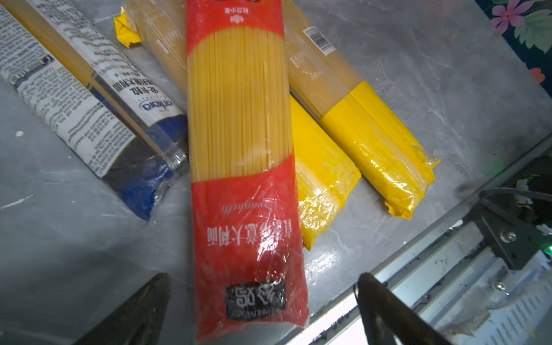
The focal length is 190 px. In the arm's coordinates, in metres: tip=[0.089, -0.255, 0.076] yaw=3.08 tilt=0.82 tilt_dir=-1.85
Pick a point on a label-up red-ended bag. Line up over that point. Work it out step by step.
Label-up red-ended bag: pixel (248, 249)
Where the gripper would land: (252, 277)
Error right in the image ≈ -0.004 m
Error up in the image ≈ 0.015 m
Image right, in the arm's axes = (cos(yaw), sin(yaw)) = (cos(3.08), sin(3.08)) = (-0.998, 0.062)
Image up, in the arm's axes = (-sin(yaw), cos(yaw)) = (-0.062, -0.998)
Move = error right × image right + error up × image up = -0.004 × (-0.998, 0.062) + 0.015 × (-0.062, -0.998) = (0.003, -0.015) m
Target = tip + move = (0.089, -0.255) + (0.003, -0.015) = (0.092, -0.270) m
Length of the move = √(0.003² + (-0.015)²) = 0.015 m
Lined up before the move (within 0.02 m)? 0.015 < 0.02, so yes
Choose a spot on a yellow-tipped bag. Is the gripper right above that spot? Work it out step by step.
Yellow-tipped bag: pixel (148, 23)
Where the gripper would land: (252, 277)
Error right in the image ≈ -0.094 m
Error up in the image ≈ 0.188 m
Image right, in the arm's axes = (cos(yaw), sin(yaw)) = (cos(3.08), sin(3.08)) = (-0.998, 0.062)
Image up, in the arm's axes = (-sin(yaw), cos(yaw)) = (-0.062, -0.998)
Move = error right × image right + error up × image up = -0.094 × (-0.998, 0.062) + 0.188 × (-0.062, -0.998) = (0.082, -0.193) m
Target = tip + move = (0.089, -0.255) + (0.082, -0.193) = (0.171, -0.448) m
Length of the move = √(0.082² + (-0.193)²) = 0.210 m
Lined up (within 0.02 m)? 0.210 ≥ 0.02, so no
